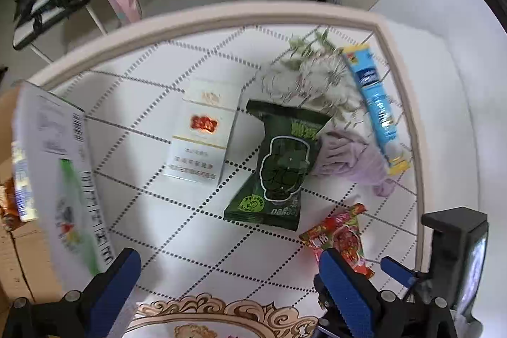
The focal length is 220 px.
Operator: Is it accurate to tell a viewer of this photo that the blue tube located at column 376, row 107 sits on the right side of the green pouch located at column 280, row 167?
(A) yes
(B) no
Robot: (A)
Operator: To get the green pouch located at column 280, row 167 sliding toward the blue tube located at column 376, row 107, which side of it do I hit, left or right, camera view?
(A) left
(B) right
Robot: (A)
